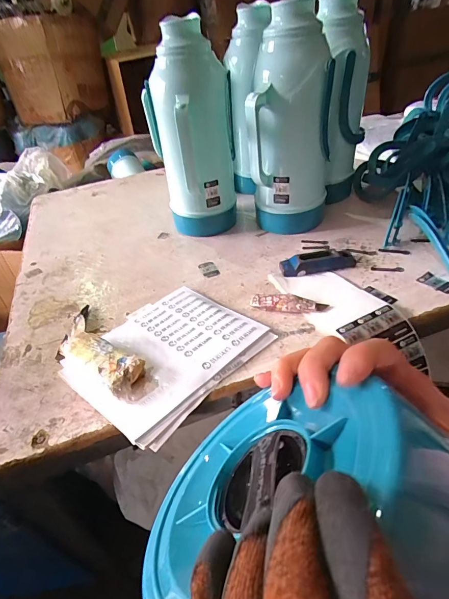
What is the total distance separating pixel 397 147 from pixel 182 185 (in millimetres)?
585

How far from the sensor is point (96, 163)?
1919 mm

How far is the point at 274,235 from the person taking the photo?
775 mm

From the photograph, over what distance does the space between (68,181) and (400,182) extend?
1.595m

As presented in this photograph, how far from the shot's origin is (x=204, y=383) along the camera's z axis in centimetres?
44.3

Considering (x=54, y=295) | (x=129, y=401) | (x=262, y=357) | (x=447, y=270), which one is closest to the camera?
(x=129, y=401)

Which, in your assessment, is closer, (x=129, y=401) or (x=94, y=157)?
(x=129, y=401)

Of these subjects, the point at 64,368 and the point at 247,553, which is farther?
the point at 64,368

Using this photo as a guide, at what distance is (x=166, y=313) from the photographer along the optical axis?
0.571 meters

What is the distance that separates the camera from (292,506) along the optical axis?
0.111m

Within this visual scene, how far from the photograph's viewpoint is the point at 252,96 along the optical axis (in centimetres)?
61.3

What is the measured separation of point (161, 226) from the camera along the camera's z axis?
0.881 meters

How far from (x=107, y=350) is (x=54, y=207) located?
77.0cm

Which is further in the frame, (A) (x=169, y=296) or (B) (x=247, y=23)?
(B) (x=247, y=23)

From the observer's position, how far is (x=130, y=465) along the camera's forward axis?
0.486 metres

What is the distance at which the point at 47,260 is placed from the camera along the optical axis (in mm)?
786

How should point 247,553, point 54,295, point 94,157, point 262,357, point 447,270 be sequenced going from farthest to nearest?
point 94,157
point 54,295
point 447,270
point 262,357
point 247,553

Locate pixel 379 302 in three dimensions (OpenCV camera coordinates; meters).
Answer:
(0.242, 0.006, 0.541)

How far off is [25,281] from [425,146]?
89.3 cm

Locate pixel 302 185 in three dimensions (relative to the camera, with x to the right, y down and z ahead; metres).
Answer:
(0.191, -0.278, 0.860)

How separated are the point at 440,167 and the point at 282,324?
1.784 ft

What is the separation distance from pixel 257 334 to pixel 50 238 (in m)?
0.665

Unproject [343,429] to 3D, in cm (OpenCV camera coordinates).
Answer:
(5.5, 6.1, 15.7)
